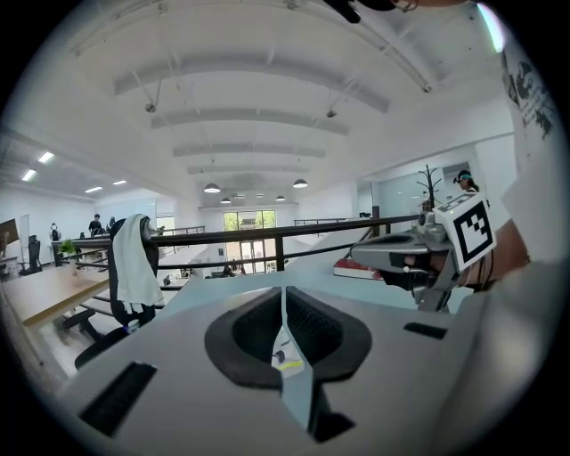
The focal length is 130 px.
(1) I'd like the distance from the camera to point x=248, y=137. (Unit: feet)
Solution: Close to 12.3 feet.
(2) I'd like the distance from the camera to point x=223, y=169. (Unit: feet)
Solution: Close to 16.0 feet.
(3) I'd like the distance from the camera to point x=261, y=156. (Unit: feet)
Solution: Close to 15.3 feet.
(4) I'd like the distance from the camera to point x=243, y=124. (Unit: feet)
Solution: Close to 10.2 feet.
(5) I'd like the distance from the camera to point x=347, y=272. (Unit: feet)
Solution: Close to 2.1 feet.
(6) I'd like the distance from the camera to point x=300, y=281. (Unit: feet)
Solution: Close to 2.2 feet.
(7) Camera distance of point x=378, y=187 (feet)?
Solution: It's about 15.1 feet away.
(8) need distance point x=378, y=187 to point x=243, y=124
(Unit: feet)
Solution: It comes to 17.4 feet.
